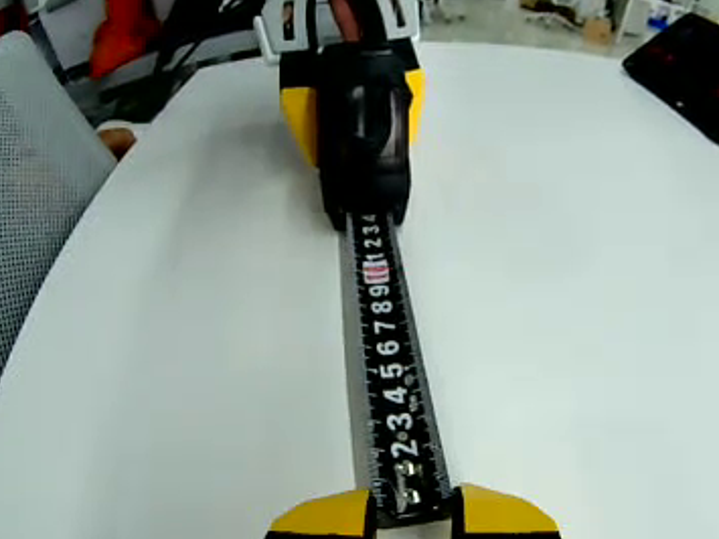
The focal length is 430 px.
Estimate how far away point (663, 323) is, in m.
0.181
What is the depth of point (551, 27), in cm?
376.6
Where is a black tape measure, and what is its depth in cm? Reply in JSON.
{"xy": [402, 448], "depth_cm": 12.4}
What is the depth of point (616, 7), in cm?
360.3
